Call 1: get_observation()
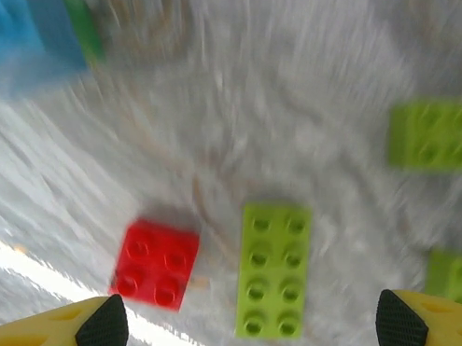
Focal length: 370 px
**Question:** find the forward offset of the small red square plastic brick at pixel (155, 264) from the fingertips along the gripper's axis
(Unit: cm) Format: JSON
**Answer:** {"value_cm": 5.5}

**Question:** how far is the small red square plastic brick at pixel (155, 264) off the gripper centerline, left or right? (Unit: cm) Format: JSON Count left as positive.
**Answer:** {"left_cm": 4.0}

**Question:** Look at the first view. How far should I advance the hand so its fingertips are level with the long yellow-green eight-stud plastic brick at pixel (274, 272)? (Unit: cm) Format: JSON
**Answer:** {"value_cm": 6.4}

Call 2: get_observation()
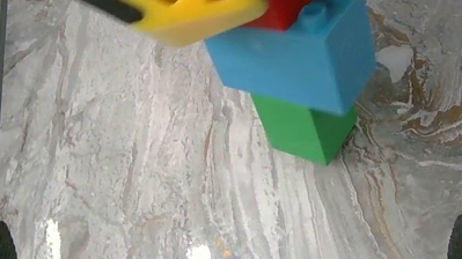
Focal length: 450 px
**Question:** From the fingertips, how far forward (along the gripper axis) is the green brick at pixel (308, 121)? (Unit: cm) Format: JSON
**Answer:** {"value_cm": 9.1}

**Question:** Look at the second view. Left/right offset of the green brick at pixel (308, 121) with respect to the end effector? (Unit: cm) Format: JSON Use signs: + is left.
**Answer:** {"left_cm": -3.3}

